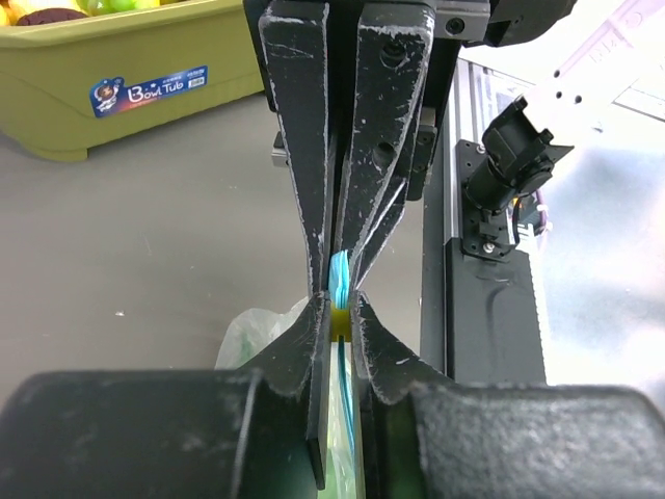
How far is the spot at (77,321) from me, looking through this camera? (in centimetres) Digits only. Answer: 35.9
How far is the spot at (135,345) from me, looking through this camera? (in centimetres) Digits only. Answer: 36.3
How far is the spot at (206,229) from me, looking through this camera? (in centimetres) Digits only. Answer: 43.6
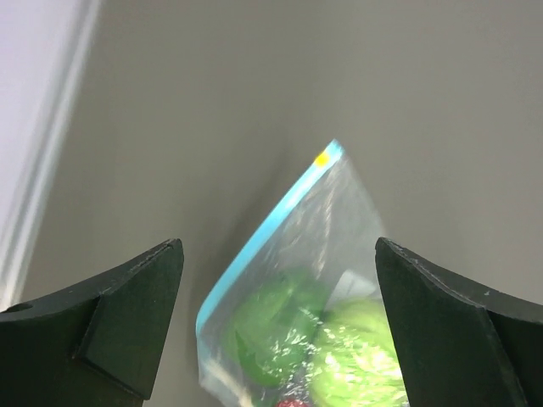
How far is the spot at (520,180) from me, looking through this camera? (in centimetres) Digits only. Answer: 38.4
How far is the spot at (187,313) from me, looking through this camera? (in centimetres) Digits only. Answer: 32.7
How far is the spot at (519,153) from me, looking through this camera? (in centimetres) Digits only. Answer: 39.4
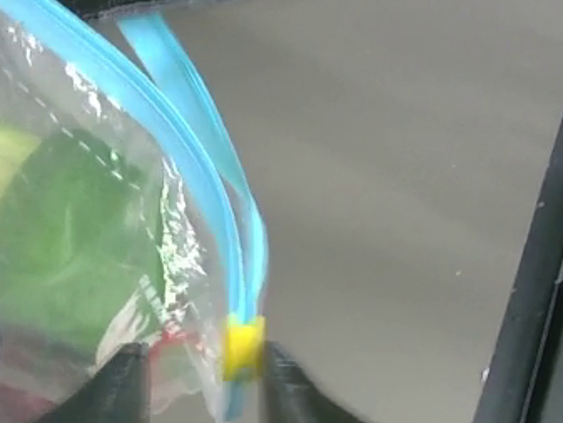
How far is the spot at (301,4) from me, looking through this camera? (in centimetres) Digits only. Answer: 51.0
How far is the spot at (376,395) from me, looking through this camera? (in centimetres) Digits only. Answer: 39.7
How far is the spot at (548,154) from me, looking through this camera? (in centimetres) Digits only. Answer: 51.6
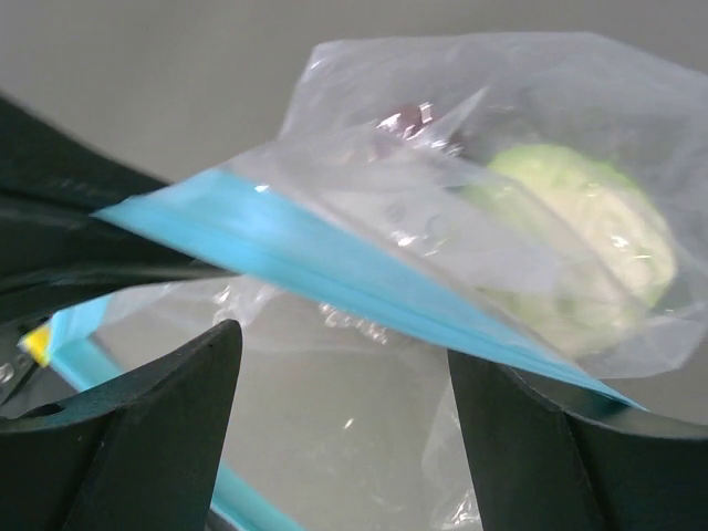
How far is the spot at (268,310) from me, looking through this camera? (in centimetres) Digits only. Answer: 29.1
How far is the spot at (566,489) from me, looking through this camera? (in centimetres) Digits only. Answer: 6.8
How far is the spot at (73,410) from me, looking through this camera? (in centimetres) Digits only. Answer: 7.2
